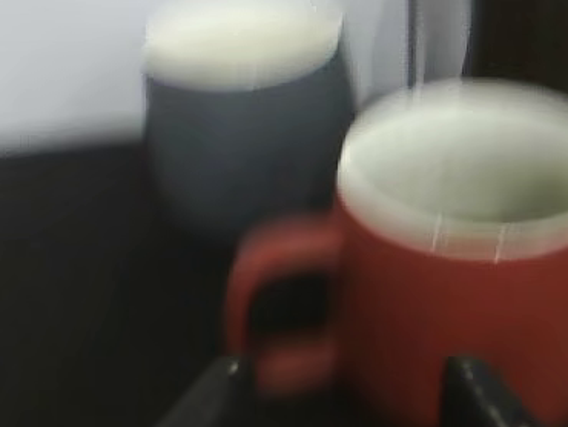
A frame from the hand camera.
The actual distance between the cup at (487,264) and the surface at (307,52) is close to 6 inches.
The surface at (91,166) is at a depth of 15 inches.
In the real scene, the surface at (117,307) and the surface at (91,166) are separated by 4 inches, point to point.
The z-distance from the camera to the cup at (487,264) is 7 inches.
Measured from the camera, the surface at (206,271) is 12 inches away.
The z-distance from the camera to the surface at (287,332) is 11 inches.
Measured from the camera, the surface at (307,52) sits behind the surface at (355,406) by 3 inches.
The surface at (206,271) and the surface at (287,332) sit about 2 inches from each other.
